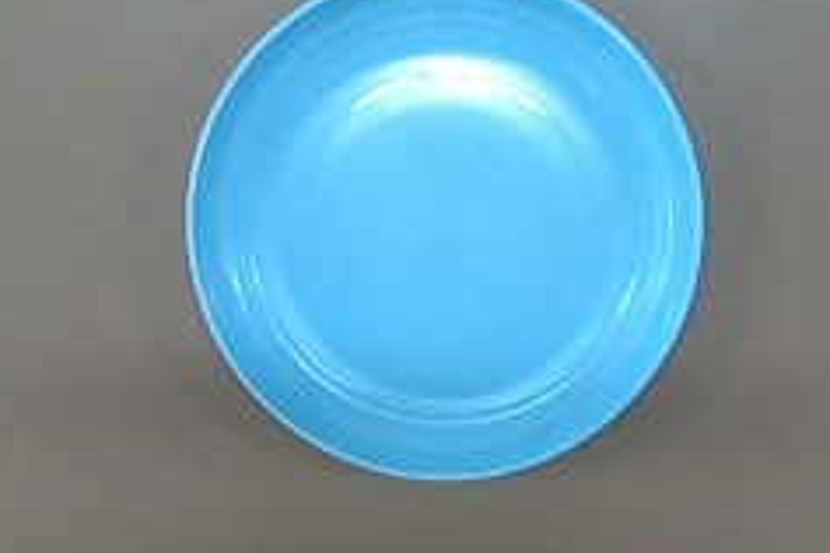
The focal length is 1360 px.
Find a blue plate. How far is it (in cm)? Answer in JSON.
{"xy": [443, 187], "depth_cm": 53.4}
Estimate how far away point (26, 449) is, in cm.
57.2
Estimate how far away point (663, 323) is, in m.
0.53
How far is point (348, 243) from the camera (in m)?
0.54
